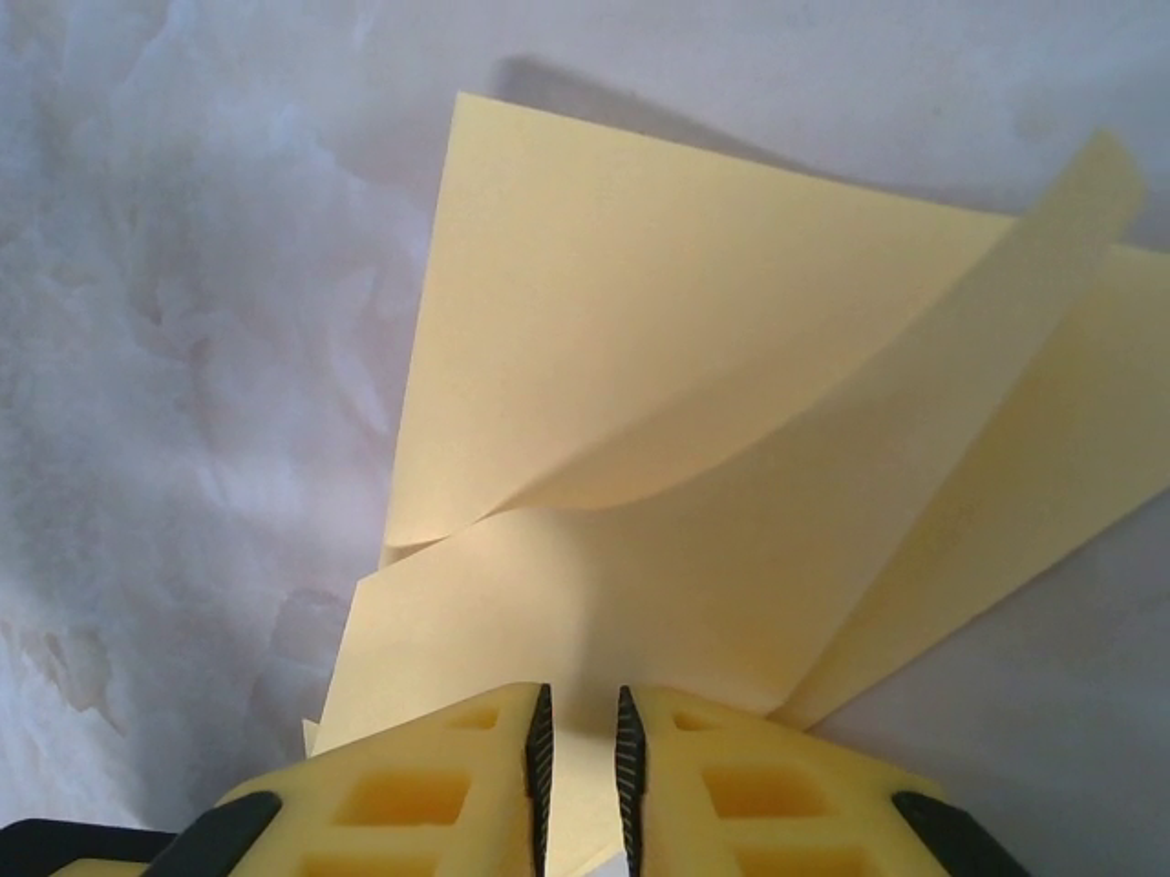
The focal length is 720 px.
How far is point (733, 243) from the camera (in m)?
0.08
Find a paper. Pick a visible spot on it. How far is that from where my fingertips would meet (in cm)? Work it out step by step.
Where the fingertips would meet: at (590, 717), depth ≈ 9.3 cm
Paper: at (708, 375), depth ≈ 8.3 cm
Forward = object depth - fingertip depth = 8.3 - 9.3 = -1.0 cm
Right of the fingertips ≈ 1.3 cm
Down from the fingertips ≈ -4.3 cm
Total distance = √(forward² + right² + down²) = √((-1.0)² + 1.3² + (-4.3)²) = 4.6 cm
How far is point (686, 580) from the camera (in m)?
0.09
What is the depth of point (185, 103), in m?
0.13
